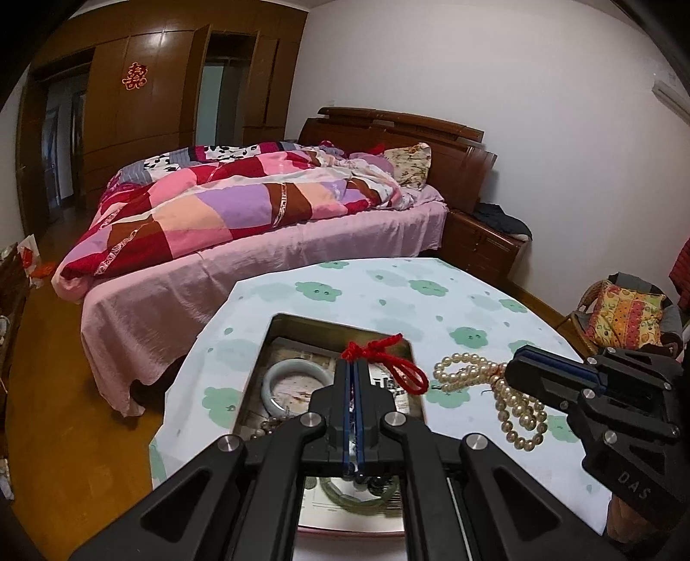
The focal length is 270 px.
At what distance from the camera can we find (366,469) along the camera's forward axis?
0.217ft

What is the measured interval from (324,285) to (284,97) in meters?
3.566

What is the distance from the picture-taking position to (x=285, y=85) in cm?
256.9

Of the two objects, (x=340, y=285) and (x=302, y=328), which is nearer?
(x=302, y=328)

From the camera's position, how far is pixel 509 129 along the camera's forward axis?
4.407ft

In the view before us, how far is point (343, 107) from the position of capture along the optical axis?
2205 mm

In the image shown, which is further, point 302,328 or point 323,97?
point 323,97

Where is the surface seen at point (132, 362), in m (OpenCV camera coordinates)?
(-0.647, 0.194, 0.585)

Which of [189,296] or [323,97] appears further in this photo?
[323,97]

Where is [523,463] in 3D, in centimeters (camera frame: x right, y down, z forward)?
(19.0, 17.9, 19.7)

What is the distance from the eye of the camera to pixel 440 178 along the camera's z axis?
5.434ft

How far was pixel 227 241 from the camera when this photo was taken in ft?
2.495

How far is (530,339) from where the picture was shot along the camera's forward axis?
14.58 inches

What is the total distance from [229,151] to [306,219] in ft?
4.467

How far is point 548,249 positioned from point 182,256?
2074 mm

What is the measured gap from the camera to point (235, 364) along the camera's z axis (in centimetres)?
25.4

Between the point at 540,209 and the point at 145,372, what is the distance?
2.286 m

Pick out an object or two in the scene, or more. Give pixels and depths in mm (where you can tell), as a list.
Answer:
- pale jade bangle [287,384]
- pearls [495,388]: 125 mm
- cushion [625,310]
- nightstand [482,245]: 1484 mm
- red cord [387,358]
- round table [431,297]: 423 mm
